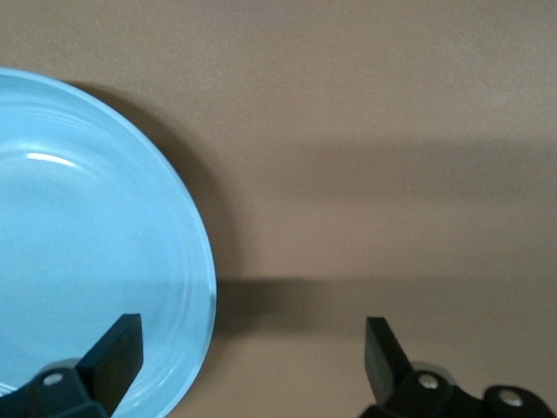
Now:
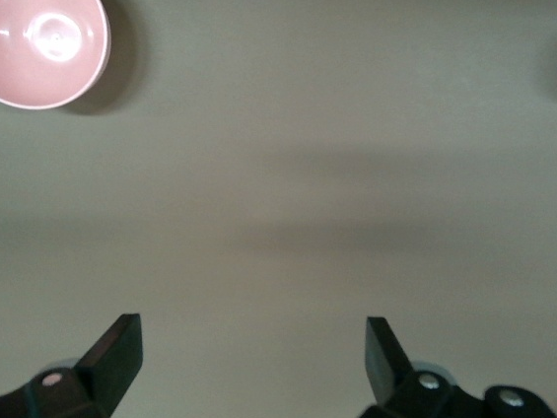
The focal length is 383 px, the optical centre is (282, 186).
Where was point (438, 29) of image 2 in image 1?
out of view
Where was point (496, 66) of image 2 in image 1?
[531, 16]
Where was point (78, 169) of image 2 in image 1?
out of view
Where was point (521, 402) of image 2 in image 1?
on the gripper
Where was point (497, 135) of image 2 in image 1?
[544, 176]
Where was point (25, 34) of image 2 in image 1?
out of view
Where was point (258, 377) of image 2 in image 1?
out of view
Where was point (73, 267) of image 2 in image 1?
out of view
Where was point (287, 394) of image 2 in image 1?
out of view
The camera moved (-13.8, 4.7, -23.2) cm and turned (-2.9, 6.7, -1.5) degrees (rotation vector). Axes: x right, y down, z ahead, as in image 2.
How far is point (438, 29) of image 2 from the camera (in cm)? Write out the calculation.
Match in image 1: out of view, so can't triangulate
Estimated depth ≈ 40.2 cm
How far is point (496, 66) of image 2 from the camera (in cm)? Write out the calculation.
Match in image 1: (531, 16)
Lens distortion: small
With the camera's turn undone = (531, 16) rotated by (2.9, -6.7, 1.5) degrees = (481, 10)
Disparity in y = 10 - 66 = -56 px
Pixels from centre = 10 - 186 = -176 px
Depth = (focal length * move down - pixels from centre * move ahead) / disparity = (383 * 4.7 - (-176) * (-23.2)) / (-56) = (1800.1 - 4083.2) / (-56) = -2283.1 / (-56) = 40.8 cm
